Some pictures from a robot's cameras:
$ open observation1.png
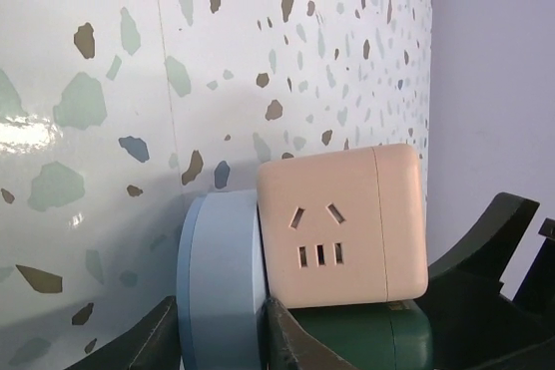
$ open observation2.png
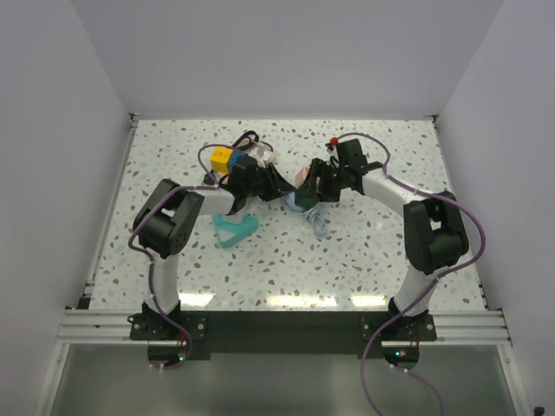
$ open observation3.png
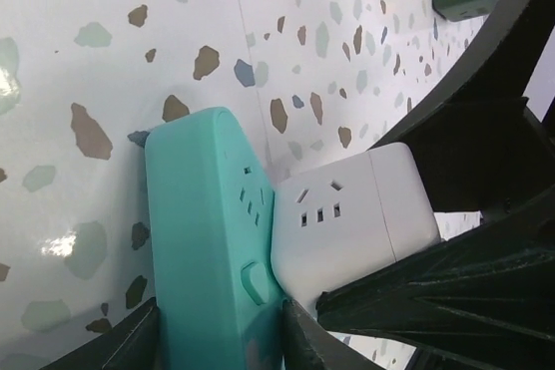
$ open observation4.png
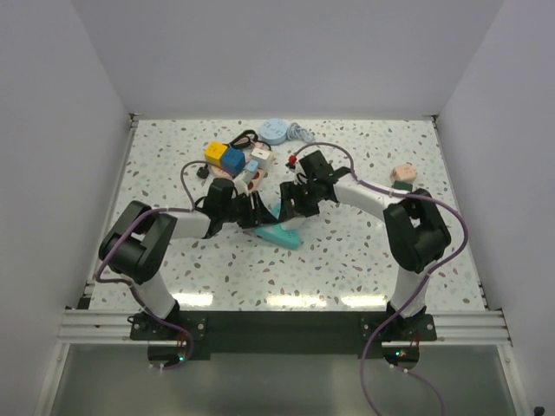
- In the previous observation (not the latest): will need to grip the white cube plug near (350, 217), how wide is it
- Approx. 5.7 cm
